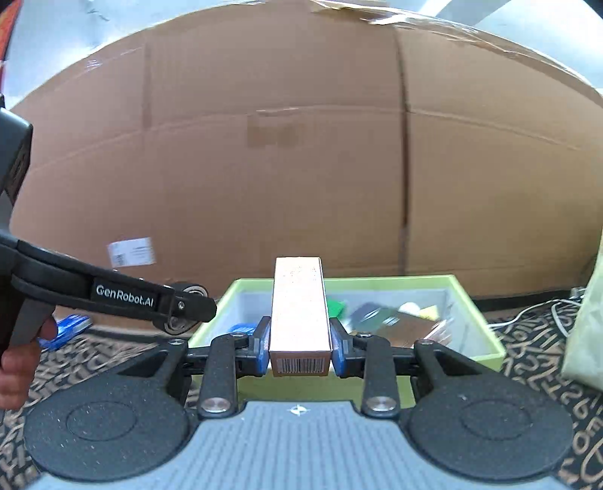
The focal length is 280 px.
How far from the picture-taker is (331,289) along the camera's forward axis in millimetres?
361

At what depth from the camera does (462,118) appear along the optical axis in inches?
12.40

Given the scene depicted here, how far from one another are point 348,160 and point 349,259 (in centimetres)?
13.5

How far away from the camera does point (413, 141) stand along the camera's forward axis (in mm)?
331

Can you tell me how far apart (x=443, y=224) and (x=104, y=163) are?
1.673 feet

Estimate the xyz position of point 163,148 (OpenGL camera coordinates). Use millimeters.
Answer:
(-186, 147, -327)

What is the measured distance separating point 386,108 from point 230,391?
1.189 ft

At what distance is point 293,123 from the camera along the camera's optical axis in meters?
0.32

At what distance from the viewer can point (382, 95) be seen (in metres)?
0.31

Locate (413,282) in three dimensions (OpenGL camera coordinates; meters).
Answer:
(0.145, -0.034, -0.345)

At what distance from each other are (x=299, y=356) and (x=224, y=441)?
6.3 centimetres

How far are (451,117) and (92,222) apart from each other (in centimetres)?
56.1

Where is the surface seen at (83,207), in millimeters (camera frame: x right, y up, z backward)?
(-352, 79, -348)

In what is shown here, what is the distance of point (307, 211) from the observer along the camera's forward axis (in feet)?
1.19

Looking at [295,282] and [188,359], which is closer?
[188,359]

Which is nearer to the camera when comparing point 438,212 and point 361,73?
point 361,73

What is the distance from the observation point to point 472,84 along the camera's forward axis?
0.969 feet

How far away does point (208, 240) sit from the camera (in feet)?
1.22

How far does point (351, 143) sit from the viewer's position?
333 mm

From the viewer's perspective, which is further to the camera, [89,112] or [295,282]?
[89,112]

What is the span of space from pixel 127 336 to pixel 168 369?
412mm

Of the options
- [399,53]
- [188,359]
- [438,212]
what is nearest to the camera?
[188,359]

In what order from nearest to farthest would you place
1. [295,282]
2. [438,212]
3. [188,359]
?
[188,359], [295,282], [438,212]
